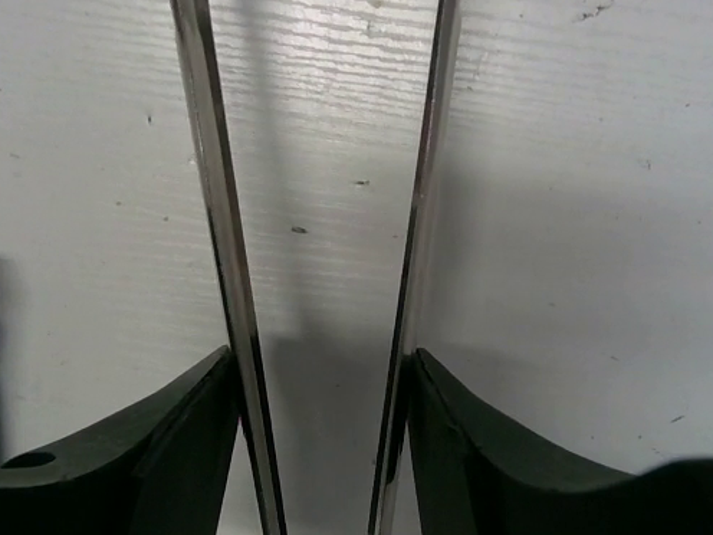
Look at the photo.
please estimate depth for point (286, 364)
Round it. -> 17cm
So how far away from us is point (709, 452) in this picture? Round it. -> 16cm
How far apart, point to point, are point (634, 7) and point (263, 378)? Round it. -> 14cm
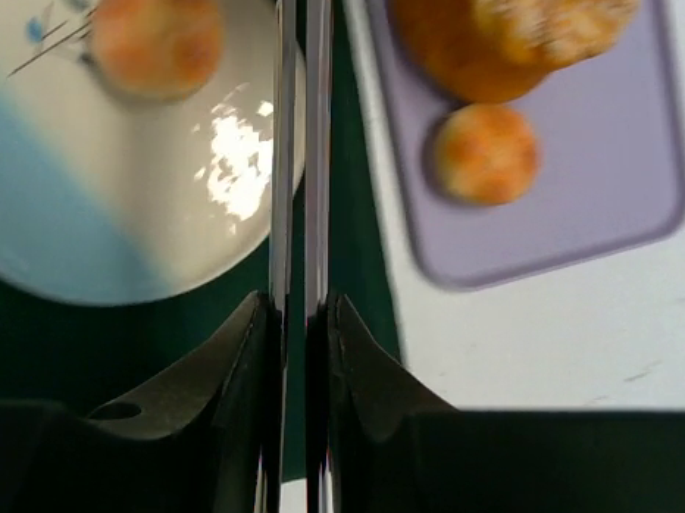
please estimate depth for point (259, 85)
Round it. -> 33cm
So how far away from us is point (543, 31) in this picture? Round it. -> 28cm
How far apart, point to point, are point (259, 85) and point (37, 344)? Round it. -> 19cm
